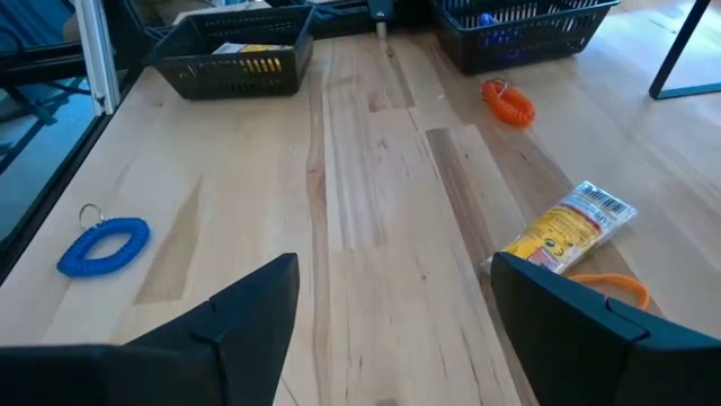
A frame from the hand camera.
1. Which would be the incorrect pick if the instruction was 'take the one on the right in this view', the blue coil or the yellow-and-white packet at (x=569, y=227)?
The blue coil.
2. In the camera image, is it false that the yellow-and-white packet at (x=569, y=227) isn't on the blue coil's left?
No.
